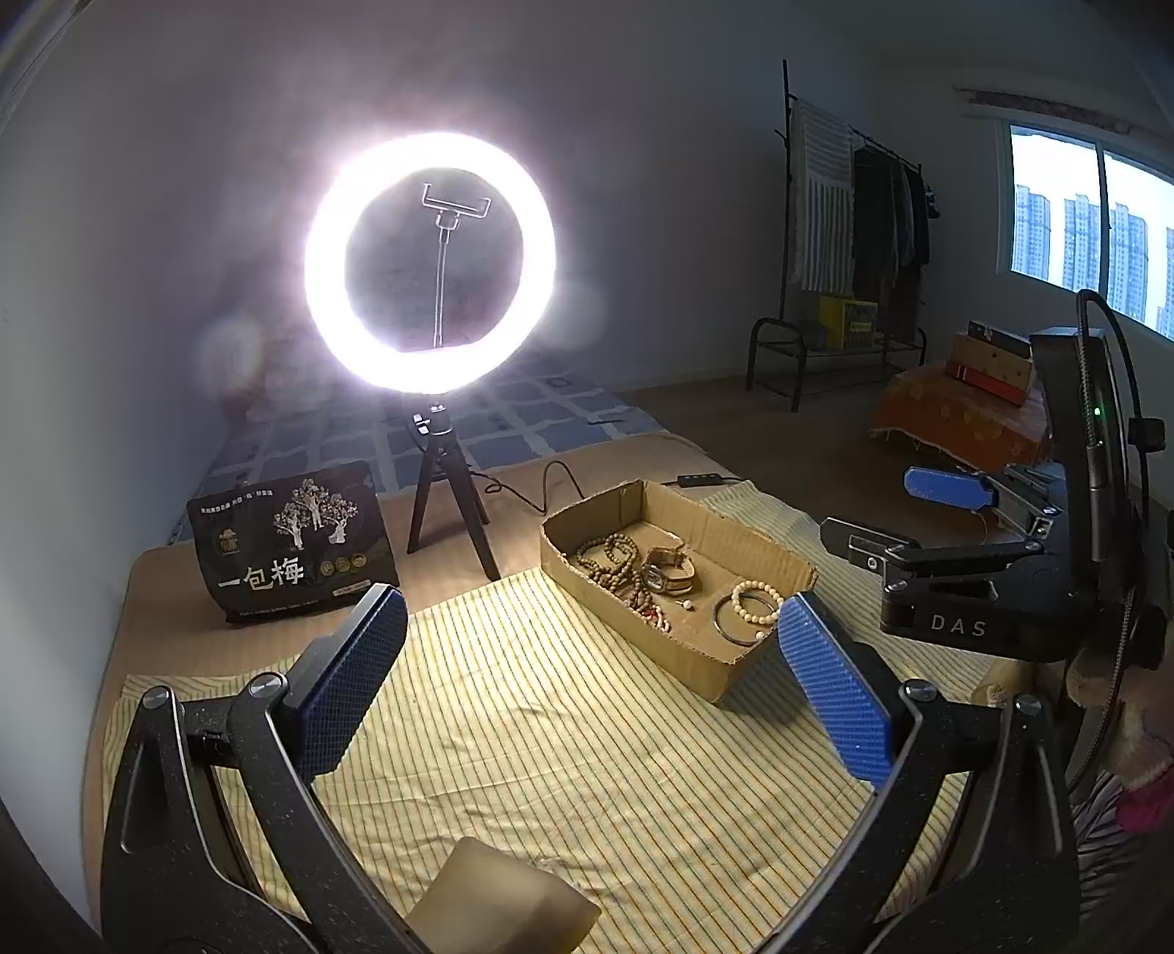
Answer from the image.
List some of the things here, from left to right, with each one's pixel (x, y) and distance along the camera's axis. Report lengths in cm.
- black snack bag: [316, 541], 42.4 cm
- ring light: [442, 370], 43.3 cm
- striped towel: [509, 717], 33.3 cm
- beaded bracelet: [624, 580], 48.2 cm
- cardboard box: [725, 552], 49.6 cm
- metal clothes rack: [810, 361], 235.3 cm
- striped towel: [822, 147], 151.7 cm
- dark hanging clothes: [874, 238], 173.9 cm
- dark hanging clothes: [900, 318], 203.0 cm
- dark hanging clothes: [905, 232], 167.7 cm
- dark hanging clothes: [918, 191], 165.7 cm

